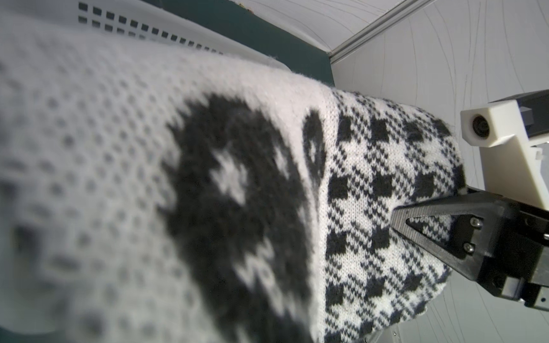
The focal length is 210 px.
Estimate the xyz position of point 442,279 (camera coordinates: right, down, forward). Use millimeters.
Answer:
(166, 100, 219)

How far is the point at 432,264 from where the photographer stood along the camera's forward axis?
0.208 metres

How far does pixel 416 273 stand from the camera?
20.6 centimetres

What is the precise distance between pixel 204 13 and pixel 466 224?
0.488 meters

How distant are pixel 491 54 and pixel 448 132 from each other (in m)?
0.499

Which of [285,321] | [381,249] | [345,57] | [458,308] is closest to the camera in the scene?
[285,321]

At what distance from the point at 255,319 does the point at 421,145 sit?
0.194 m

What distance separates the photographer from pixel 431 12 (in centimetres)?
56.7

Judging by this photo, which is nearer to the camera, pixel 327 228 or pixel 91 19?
pixel 327 228

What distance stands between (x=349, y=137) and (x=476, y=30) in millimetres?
627

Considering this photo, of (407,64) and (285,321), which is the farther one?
(407,64)

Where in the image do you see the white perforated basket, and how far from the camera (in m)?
[149,32], 0.230 m

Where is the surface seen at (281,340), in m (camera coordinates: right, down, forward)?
(0.002, 0.046, 0.062)

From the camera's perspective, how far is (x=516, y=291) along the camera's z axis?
0.543 ft

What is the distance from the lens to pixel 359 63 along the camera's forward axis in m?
0.683

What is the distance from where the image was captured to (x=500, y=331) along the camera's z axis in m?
0.525

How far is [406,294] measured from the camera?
213 mm

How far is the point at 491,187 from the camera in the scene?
20.8cm
